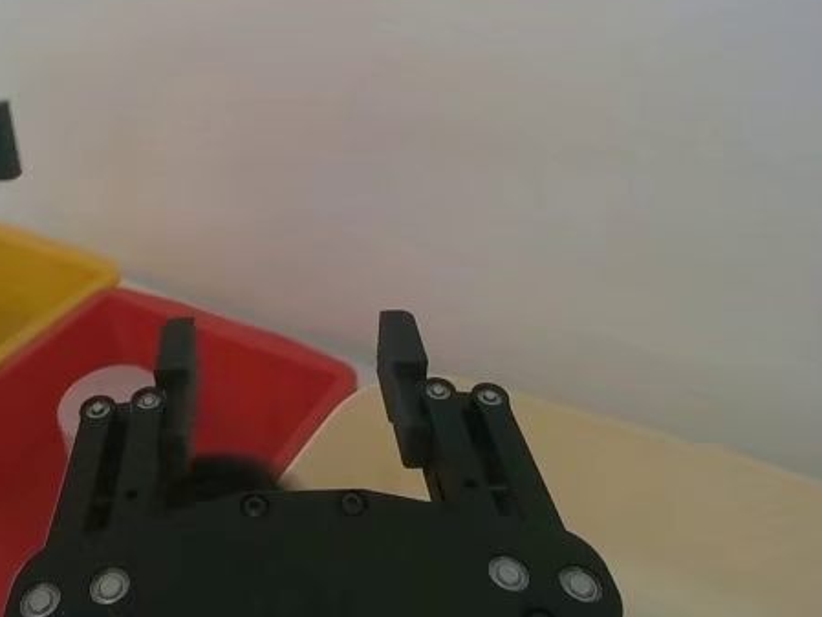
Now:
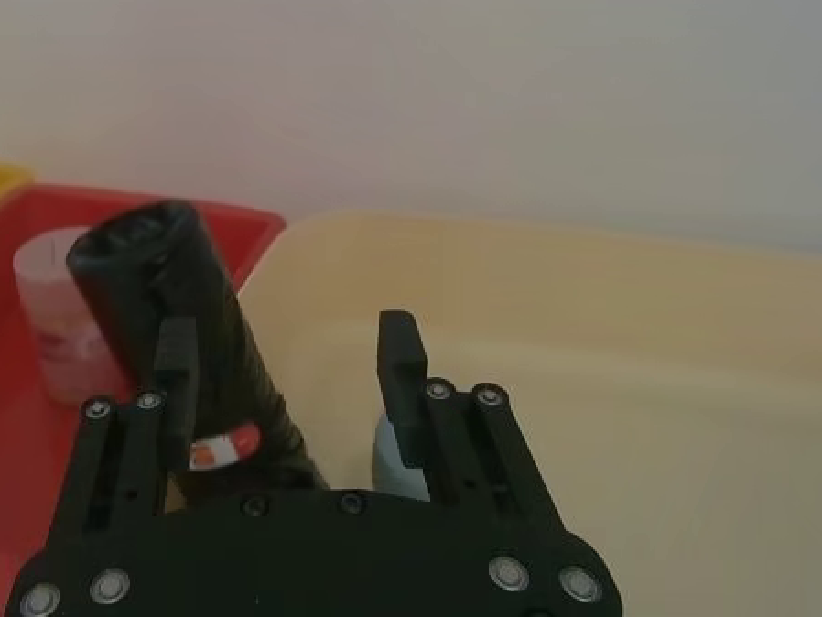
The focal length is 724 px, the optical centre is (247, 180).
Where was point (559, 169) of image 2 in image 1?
[709, 343]
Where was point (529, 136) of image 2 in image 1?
[670, 301]
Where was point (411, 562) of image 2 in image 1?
on the gripper
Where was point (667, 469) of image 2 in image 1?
out of view
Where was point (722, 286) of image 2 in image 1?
out of view
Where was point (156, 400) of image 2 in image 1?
on the gripper
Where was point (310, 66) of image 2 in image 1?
[406, 189]
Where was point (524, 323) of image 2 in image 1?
[638, 550]
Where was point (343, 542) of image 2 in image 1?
on the gripper
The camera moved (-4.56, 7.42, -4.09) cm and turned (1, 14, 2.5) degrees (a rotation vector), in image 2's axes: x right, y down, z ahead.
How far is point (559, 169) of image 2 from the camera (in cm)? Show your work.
In image 1: (709, 343)
Lens distortion: small
With the camera's turn undone = (709, 343) rotated by (-1, -14, -2.5) degrees = (497, 323)
Disparity in y = 323 - 169 = 154 px
Pixels from centre = 323 - 180 = 143 px
Depth = (focal length * move down - pixels from centre * move ahead) / disparity = (724 * 7.42 - 143 * (-4.09)) / 154 = (5372.08 - (-584.87)) / 154 = 5956.95 / 154 = 38.7 cm
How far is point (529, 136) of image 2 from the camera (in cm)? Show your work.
In image 1: (670, 301)
Lens distortion: small
With the camera's turn undone = (670, 301) rotated by (-1, -14, -2.5) degrees = (464, 288)
Disparity in y = 288 - 136 = 152 px
Pixels from centre = 288 - 180 = 108 px
Depth = (focal length * move down - pixels from centre * move ahead) / disparity = (724 * 7.42 - 108 * (-4.09)) / 152 = (5372.08 - (-441.72)) / 152 = 5813.8 / 152 = 38.2 cm
